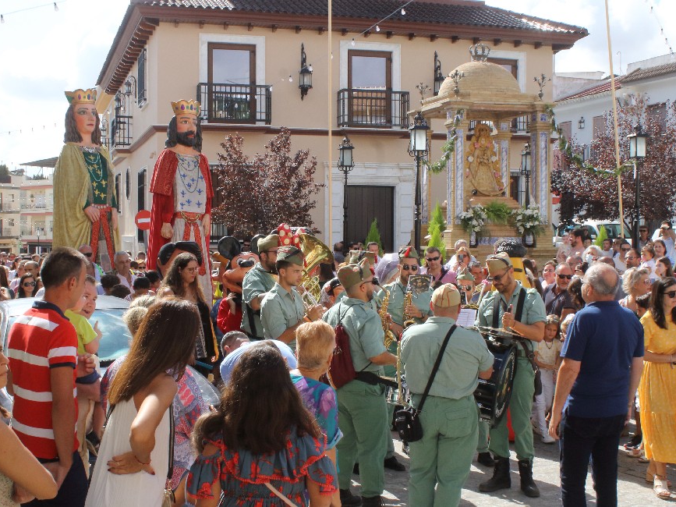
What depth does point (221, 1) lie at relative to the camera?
2133 cm

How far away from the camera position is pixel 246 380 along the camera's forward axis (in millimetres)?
3300

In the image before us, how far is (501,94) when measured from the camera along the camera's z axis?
15.4 m

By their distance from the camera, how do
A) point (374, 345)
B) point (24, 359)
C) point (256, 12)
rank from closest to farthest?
point (24, 359) < point (374, 345) < point (256, 12)

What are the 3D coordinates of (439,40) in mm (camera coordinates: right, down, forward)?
(2898, -6106, 23223)

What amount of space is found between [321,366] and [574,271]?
6667 mm

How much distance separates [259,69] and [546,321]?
643 inches

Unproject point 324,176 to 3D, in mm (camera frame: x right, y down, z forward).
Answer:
(-374, -2154, 22641)

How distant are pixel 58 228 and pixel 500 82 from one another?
9.88 meters

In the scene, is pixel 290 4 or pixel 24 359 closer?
pixel 24 359

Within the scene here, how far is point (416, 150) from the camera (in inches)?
573

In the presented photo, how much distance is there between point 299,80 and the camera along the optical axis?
21.9 m

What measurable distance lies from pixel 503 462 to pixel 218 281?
14.4 ft

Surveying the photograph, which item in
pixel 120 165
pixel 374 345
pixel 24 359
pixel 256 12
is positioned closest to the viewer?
pixel 24 359

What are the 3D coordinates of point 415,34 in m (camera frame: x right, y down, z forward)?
(2.19, -6.17, 22.84)

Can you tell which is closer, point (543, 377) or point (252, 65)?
point (543, 377)

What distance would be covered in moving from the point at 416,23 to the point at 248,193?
7239 millimetres

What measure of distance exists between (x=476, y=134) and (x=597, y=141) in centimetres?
1426

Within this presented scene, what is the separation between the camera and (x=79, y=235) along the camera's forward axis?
8458 mm

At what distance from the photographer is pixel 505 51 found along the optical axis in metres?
23.7

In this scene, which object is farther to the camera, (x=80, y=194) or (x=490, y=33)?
(x=490, y=33)

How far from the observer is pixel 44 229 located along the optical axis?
70214 mm

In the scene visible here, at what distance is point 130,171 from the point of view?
85.2 ft
